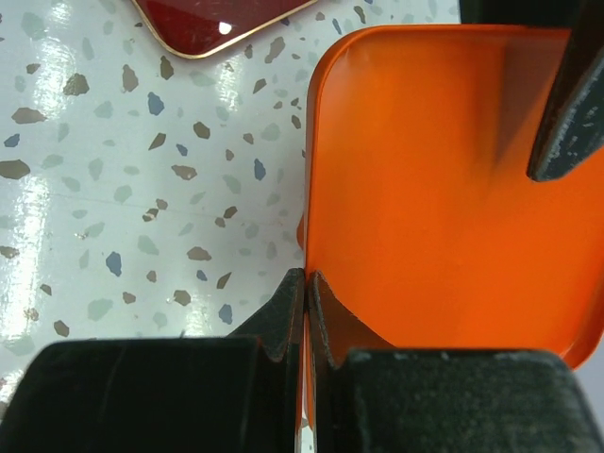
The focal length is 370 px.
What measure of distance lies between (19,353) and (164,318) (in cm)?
10.2

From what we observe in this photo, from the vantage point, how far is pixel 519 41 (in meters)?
0.13

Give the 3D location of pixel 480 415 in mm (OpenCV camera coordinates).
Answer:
(14, 15, 30)

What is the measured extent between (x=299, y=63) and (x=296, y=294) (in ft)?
1.01

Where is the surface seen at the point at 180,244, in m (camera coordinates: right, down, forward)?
(-0.110, 0.011, 0.316)

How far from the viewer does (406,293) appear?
170 millimetres

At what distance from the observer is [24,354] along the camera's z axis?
0.27 meters

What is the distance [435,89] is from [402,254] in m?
0.07

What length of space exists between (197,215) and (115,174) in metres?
0.07

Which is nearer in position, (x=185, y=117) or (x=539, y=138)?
(x=539, y=138)

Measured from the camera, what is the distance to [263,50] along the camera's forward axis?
343 millimetres

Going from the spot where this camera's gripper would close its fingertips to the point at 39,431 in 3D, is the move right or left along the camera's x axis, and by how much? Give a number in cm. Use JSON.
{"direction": "left", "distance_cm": 2.0}

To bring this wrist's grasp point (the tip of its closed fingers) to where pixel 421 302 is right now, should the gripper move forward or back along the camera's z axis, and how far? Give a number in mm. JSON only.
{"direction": "forward", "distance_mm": 26}

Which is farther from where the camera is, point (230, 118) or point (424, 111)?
point (230, 118)

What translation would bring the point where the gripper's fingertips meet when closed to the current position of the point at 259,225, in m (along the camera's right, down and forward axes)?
(-0.045, -0.025, 0.196)

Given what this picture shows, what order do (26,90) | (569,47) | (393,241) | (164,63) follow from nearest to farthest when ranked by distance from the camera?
(569,47), (393,241), (26,90), (164,63)

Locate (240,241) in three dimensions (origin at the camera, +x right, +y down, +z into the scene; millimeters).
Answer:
(-63, 8, 338)

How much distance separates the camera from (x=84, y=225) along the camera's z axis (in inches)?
11.27

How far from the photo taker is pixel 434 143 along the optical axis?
0.14 metres

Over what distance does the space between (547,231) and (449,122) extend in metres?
0.09

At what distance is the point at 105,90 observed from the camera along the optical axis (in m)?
0.29

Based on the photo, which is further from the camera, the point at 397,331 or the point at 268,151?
the point at 268,151

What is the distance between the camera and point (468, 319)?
193mm

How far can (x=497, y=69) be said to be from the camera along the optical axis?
0.14 metres

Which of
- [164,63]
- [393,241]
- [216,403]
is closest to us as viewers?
[216,403]

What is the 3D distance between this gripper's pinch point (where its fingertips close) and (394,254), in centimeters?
4.0

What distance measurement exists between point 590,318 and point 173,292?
0.30 m
